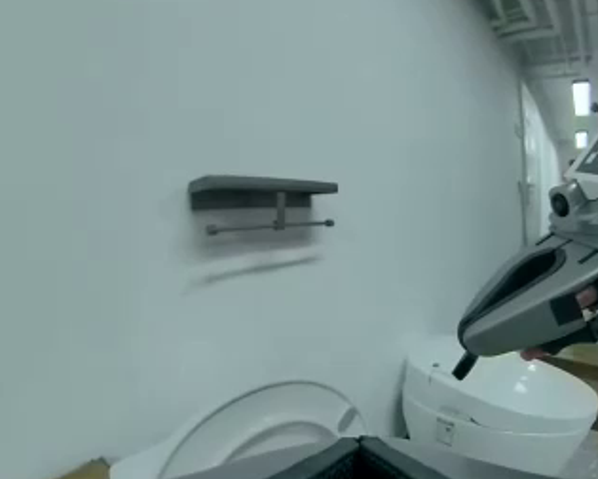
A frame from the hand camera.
measured depth of the spot at pixel (543, 333) ... 0.116 m
the spot at pixel (422, 324) camera range ... 1.070 m
distance from camera to the spot at pixel (409, 251) ... 0.998 m
real distance the spot at pixel (422, 324) to the spot at pixel (242, 388) ... 0.801 m
straight-line distance the spot at pixel (524, 434) to the spot at pixel (543, 333) ... 0.843 m
lens-to-spot at pixel (242, 388) distance ... 0.596 m
distance from camera to the spot at pixel (299, 76) ... 0.701 m
